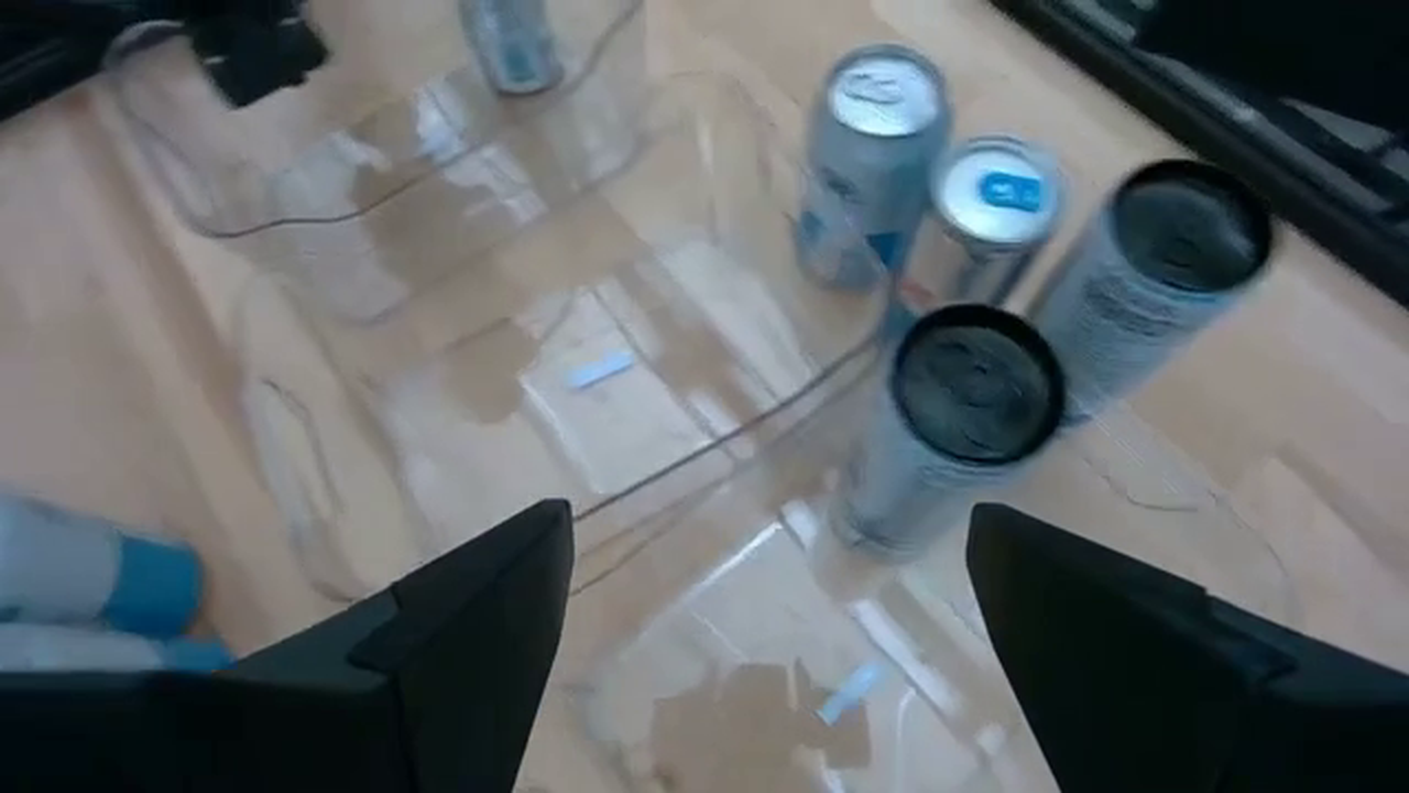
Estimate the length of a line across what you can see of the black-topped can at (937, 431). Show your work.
Physical span ~ 4.5 cm
Edges: (877, 406), (1018, 466)
Span in the image = sqrt((1018 - 877)**2 + (466 - 406)**2) = 153 px
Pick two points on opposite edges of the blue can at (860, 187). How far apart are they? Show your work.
Physical span ~ 12.2 cm
Edges: (832, 282), (903, 46)
Span in the image = sqrt((903 - 832)**2 + (282 - 46)**2) = 246 px
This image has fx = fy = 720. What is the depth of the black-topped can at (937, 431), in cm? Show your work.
Depth = focal length * physical span / span in the image = 720 * 4.5 / 153 = 21.2 cm
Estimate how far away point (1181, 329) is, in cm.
24.9
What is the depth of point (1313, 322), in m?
0.389
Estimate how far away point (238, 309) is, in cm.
43.1
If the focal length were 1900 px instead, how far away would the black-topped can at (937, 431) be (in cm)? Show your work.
Depth = focal length * physical span / span in the image = 1900 * 4.5 / 153 = 55.9 cm
